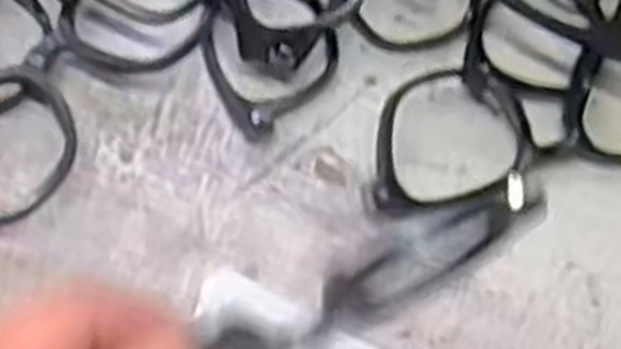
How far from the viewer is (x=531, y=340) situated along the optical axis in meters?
0.39

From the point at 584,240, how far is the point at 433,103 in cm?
7.1

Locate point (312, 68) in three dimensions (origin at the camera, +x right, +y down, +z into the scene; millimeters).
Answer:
(1, -38, 413)

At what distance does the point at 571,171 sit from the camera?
16.21 inches

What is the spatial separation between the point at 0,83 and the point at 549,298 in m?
0.20

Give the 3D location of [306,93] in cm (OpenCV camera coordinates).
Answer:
(-0.1, -2.9, 41.1)

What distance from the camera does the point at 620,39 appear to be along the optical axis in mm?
406

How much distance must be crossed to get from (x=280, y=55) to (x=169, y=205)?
0.212 feet

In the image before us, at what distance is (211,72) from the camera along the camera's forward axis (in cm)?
41.1

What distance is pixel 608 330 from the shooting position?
39.4 centimetres

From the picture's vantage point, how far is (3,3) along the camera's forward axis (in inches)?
16.32

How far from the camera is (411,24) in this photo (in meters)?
0.43

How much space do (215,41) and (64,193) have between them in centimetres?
7.7

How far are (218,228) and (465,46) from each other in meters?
0.11

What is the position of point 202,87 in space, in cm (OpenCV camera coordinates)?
(-3.9, -3.1, 41.0)

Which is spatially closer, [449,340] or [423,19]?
[449,340]

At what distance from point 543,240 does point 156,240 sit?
132 millimetres

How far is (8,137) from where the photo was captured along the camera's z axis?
1.291 feet

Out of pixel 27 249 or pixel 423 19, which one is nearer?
pixel 27 249

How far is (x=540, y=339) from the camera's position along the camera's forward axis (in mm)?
390
